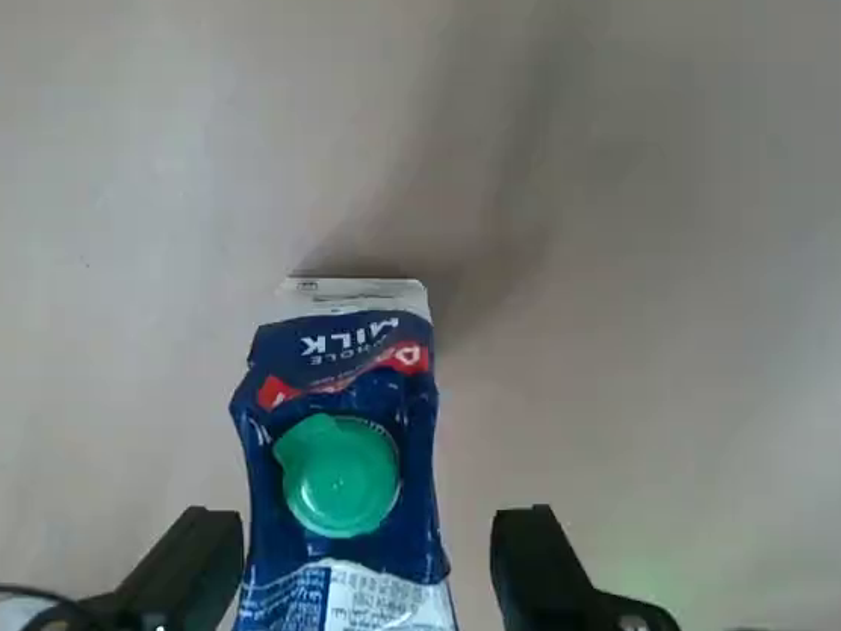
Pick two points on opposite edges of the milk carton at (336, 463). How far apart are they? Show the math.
Actual span ≈ 5.1 cm
Edge pixels: (247, 464), (432, 462)
Apparent span = √((432 − 247)² + (464 − 462)²) = 185 px
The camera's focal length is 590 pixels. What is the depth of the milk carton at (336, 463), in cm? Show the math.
Depth = focal length × actual span / apparent span = 590 × 5.1 / 185 = 16.3 cm
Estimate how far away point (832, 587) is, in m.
0.43
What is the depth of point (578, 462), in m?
0.38
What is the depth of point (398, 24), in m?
0.29
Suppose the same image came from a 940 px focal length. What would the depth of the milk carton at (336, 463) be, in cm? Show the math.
Depth = focal length × actual span / apparent span = 940 × 5.1 / 185 = 25.9 cm
